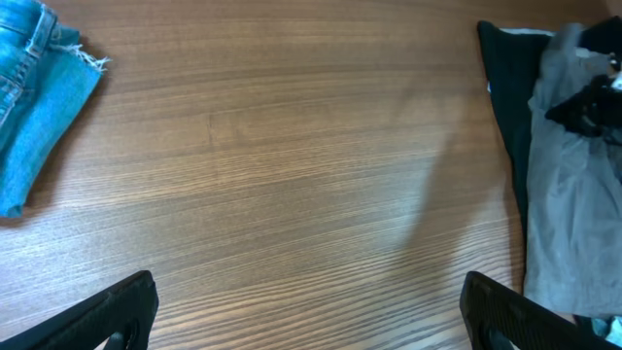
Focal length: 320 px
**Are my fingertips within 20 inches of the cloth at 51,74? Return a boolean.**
true

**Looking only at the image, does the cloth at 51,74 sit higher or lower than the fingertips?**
higher

